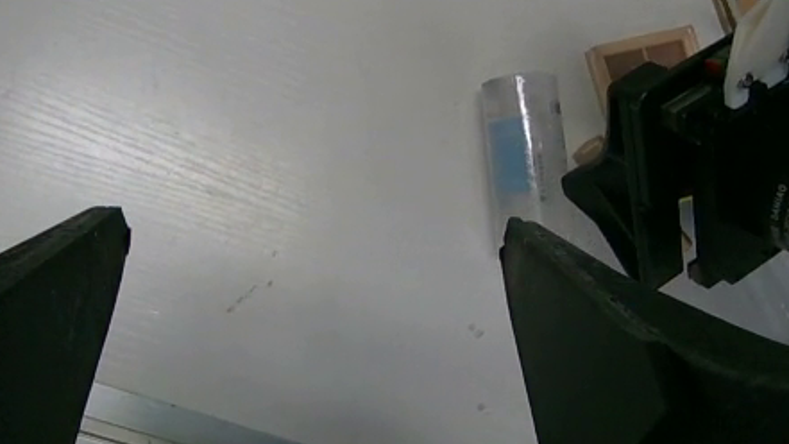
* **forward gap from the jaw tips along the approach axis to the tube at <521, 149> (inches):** 6.0
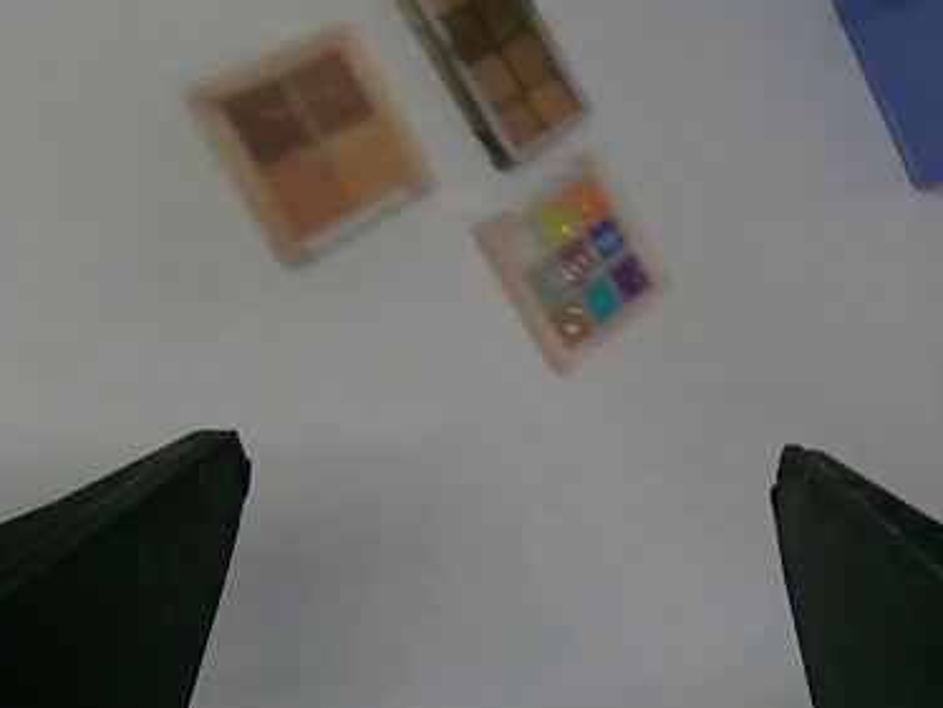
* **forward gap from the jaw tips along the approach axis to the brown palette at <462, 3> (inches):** 11.0
